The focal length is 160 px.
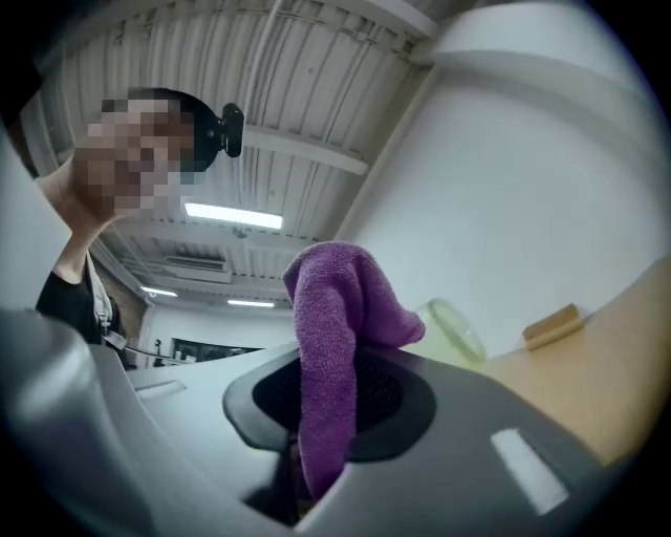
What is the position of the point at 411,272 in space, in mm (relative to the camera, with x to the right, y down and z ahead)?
(555, 72, 1048)

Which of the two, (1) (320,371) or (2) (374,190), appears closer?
(1) (320,371)

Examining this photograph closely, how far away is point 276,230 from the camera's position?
245.1cm

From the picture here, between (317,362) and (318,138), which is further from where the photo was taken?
(318,138)

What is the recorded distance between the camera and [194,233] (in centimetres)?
202.6

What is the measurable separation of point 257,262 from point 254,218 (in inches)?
69.31

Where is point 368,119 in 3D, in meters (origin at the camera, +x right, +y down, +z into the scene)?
(0.360, -1.437, 1.254)

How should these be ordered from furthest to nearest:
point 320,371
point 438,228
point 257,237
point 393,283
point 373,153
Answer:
point 257,237 > point 373,153 > point 393,283 > point 438,228 > point 320,371

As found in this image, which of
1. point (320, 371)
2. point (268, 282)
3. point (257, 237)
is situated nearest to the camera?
point (320, 371)

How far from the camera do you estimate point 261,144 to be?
3.857 feet

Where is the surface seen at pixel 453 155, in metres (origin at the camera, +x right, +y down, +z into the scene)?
(0.739, -0.651, 0.722)

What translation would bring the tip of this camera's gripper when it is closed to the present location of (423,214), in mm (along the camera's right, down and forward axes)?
(623, -377, 868)

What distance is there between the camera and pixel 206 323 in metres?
3.201

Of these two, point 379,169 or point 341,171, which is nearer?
point 379,169

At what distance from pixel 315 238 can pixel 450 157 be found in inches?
88.12

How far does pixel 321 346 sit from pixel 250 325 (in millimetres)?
4437

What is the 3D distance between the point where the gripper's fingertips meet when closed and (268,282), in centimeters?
383.8

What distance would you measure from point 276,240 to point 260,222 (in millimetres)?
869

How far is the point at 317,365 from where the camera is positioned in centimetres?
6.2

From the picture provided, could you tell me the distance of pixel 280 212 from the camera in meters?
2.165

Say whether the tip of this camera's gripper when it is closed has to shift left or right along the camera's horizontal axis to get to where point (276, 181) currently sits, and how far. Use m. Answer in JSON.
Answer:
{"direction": "left", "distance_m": 0.687}

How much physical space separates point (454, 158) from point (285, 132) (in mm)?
1493

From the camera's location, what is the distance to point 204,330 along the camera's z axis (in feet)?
10.189

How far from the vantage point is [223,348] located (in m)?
2.815

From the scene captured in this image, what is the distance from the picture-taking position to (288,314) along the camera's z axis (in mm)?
4164

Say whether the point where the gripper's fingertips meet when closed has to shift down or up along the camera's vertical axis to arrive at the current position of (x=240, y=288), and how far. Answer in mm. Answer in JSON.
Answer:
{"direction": "down", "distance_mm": 591}

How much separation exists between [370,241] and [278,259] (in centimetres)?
211.9
